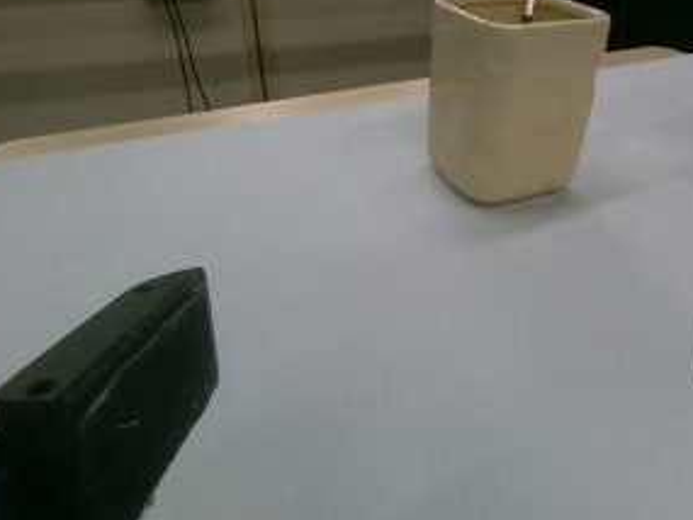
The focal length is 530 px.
What is the depth value of pixel 125,470? Measure in inches.
=> ~2.7 inches
Quick one: pixel 443,125 nearer the lens than pixel 74,168?
=> Yes
Need depth of pixel 475,161 from the camera. Measure in inches.
=> ~11.9 inches
